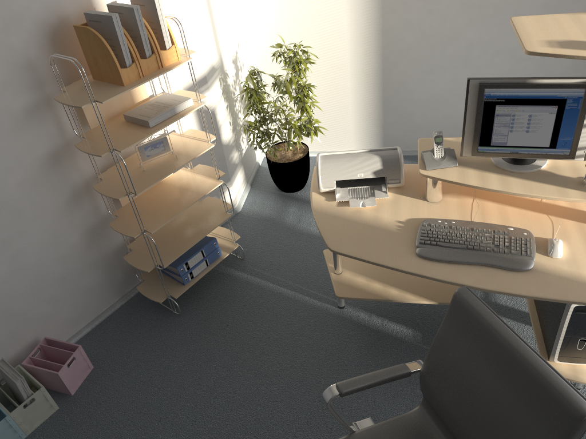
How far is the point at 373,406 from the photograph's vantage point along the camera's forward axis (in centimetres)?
243

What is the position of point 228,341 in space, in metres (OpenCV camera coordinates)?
(-0.36, 0.69, 2.85)

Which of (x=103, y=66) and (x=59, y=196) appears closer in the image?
(x=103, y=66)

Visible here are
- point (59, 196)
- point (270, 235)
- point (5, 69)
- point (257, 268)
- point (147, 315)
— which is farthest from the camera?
point (270, 235)

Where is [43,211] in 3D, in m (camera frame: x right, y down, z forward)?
(-1.28, -0.04, 2.61)

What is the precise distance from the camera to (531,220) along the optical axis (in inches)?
88.4

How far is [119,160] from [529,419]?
94.0 inches

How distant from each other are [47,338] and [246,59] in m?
2.43

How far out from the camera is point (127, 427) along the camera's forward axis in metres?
2.50

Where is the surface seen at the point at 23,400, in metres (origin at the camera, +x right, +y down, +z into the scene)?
(-1.34, 0.90, 2.53)

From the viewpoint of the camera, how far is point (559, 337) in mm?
2222

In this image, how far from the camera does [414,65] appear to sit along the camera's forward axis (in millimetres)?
3722

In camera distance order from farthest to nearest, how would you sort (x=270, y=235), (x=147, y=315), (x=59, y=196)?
(x=270, y=235) > (x=147, y=315) > (x=59, y=196)

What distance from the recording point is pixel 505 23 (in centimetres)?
343

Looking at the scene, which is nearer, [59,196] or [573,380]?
[573,380]

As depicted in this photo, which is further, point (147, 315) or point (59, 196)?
point (147, 315)

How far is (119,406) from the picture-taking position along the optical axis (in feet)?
8.52

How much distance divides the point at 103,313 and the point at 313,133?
188 centimetres

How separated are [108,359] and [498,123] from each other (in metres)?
2.36

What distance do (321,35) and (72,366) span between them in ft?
8.96

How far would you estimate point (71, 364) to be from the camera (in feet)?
8.71

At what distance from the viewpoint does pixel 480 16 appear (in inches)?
135

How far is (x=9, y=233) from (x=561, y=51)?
2550 millimetres
